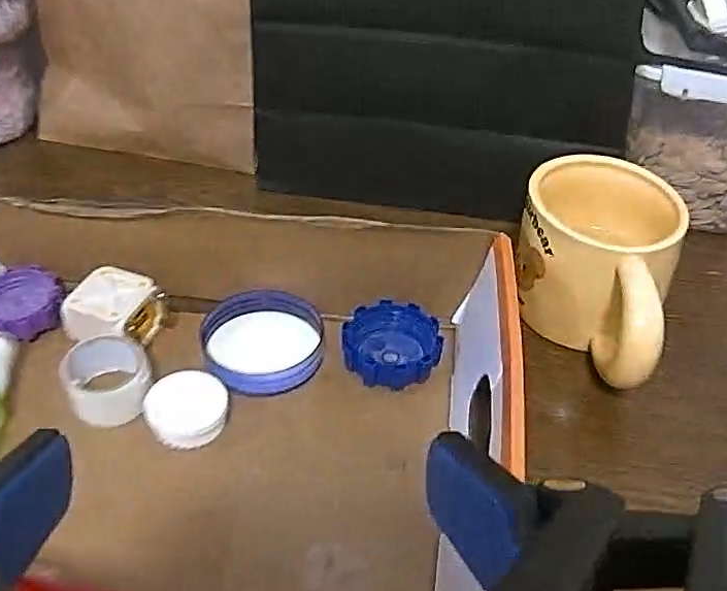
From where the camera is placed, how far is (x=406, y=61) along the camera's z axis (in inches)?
18.68

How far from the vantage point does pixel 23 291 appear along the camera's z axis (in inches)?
16.61

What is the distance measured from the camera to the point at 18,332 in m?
0.403

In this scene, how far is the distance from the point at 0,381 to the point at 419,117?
306 millimetres

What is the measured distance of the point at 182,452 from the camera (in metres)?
0.366

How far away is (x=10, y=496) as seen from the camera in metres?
0.103

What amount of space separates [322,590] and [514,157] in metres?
0.308

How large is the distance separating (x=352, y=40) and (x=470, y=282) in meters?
0.178

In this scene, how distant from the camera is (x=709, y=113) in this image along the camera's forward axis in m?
0.458

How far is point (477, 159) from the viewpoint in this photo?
1.653ft

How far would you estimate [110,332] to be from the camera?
15.49 inches

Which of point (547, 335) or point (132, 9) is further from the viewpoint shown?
point (132, 9)

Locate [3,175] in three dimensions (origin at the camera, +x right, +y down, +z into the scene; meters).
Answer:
(-0.287, -0.096, 0.563)

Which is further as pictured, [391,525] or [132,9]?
[132,9]

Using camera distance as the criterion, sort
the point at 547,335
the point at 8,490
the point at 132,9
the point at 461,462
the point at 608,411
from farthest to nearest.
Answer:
the point at 132,9 → the point at 547,335 → the point at 608,411 → the point at 461,462 → the point at 8,490

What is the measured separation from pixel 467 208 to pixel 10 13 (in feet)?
1.281

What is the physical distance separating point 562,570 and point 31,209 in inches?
16.26

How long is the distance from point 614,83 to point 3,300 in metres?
0.395

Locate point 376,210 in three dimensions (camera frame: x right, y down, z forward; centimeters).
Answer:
(1.0, -5.9, 53.7)

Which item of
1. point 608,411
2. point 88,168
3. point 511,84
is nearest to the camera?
point 608,411

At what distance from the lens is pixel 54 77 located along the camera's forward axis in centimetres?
59.0

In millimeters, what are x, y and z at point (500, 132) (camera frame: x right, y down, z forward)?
(91, -105, 491)

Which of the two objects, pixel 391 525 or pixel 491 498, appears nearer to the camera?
pixel 491 498
